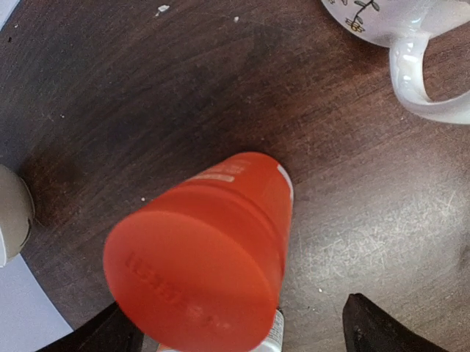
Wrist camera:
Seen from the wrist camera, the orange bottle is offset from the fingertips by 1.2 cm left.
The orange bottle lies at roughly 5.5 cm from the camera.
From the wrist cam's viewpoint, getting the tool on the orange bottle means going up.
